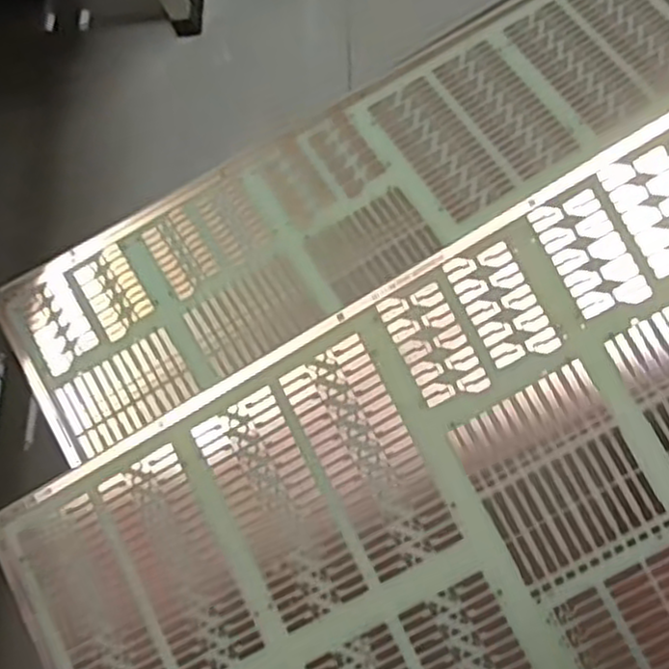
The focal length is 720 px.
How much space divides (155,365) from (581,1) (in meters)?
0.354

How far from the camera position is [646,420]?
27.9 centimetres

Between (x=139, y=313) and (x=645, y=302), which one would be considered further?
(x=139, y=313)

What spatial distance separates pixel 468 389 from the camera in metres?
0.310

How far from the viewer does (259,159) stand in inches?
18.77

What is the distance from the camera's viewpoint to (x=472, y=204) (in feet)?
1.396

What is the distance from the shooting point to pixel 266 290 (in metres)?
0.441

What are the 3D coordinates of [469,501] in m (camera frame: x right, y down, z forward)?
(0.060, 0.073, 0.304)

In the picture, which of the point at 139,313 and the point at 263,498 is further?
the point at 139,313

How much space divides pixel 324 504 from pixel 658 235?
0.620 feet

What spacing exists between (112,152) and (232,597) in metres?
1.118

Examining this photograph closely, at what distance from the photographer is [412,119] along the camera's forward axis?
0.458 metres

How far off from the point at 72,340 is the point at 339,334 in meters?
0.190

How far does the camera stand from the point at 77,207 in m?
1.358

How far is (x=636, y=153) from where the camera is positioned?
294 mm

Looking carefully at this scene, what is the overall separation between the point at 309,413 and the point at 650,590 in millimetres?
169

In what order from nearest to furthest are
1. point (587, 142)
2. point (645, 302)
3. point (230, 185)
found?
point (645, 302) → point (587, 142) → point (230, 185)

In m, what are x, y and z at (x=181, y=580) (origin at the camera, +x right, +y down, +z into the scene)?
(-0.066, 0.115, 0.352)

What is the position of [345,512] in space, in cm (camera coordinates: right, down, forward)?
(0.8, 8.0, 32.5)

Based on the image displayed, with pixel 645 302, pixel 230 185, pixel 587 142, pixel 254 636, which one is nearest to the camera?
pixel 645 302

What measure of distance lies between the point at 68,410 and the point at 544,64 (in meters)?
0.350

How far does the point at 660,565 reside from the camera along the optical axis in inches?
10.62

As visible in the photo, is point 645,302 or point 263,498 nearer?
point 645,302
